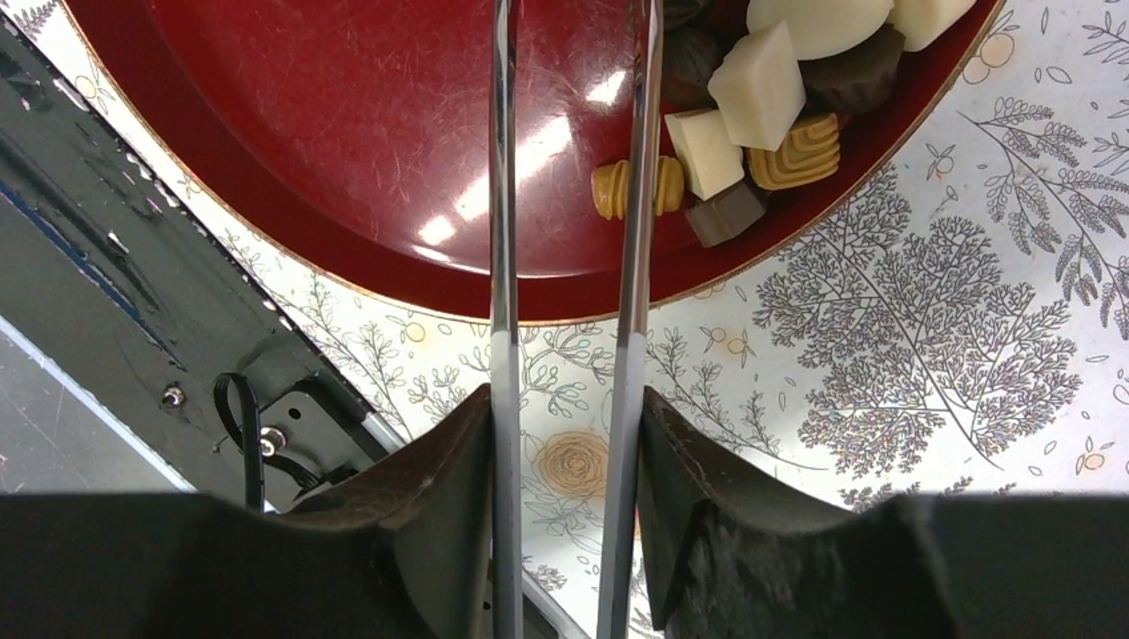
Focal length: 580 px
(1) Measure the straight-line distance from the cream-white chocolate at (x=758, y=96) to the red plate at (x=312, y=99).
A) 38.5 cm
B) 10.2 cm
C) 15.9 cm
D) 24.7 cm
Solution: C
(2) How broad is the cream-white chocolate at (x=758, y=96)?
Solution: 2.7 cm.
